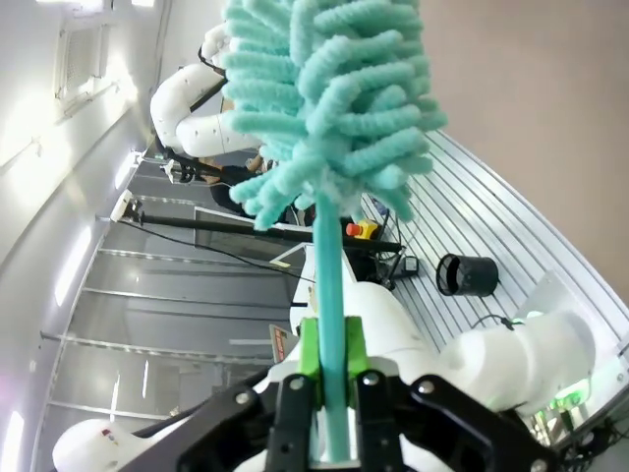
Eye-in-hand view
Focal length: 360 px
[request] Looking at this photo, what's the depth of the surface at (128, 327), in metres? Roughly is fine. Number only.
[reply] 3.04
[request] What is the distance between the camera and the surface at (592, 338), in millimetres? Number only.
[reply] 392
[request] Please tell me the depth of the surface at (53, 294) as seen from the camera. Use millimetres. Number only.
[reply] 2564
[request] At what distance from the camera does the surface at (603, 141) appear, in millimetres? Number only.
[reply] 297
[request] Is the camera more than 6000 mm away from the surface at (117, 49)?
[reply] Nope.
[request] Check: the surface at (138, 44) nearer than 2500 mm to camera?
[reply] Nope.
